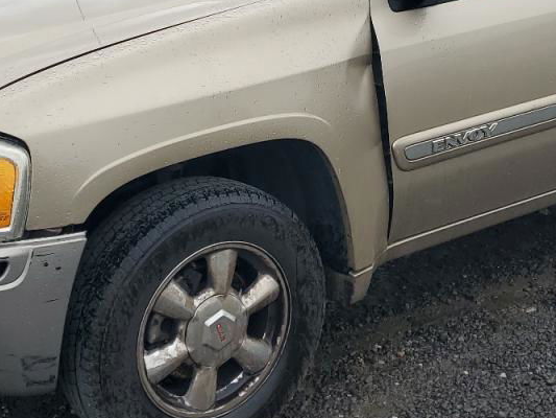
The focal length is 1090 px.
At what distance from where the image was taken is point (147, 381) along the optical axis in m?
2.88

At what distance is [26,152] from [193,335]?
69cm

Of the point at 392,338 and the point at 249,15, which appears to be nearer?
the point at 249,15

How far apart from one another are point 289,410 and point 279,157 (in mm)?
773

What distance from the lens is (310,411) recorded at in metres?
3.34

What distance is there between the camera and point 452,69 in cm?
327

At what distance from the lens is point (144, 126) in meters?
2.71

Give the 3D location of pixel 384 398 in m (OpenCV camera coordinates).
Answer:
(0.33, 0.58, 3.40)

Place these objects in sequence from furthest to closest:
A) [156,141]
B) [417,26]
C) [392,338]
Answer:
[392,338]
[417,26]
[156,141]

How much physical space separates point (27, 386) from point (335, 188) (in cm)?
100

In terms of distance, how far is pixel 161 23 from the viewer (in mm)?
2929

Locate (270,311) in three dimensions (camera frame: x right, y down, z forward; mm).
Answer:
(-19, 287, 3098)

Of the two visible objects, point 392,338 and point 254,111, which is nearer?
point 254,111

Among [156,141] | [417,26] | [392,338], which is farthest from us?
[392,338]

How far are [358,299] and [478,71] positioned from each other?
790 millimetres

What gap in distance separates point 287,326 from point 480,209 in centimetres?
86

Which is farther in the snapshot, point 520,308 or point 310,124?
point 520,308

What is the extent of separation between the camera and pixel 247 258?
299cm

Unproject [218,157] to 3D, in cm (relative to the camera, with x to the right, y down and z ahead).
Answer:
(-17, -15, 310)

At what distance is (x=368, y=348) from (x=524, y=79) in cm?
104

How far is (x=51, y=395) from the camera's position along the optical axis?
348 centimetres

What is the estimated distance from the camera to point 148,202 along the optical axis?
2795mm

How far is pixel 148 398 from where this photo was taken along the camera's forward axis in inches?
114
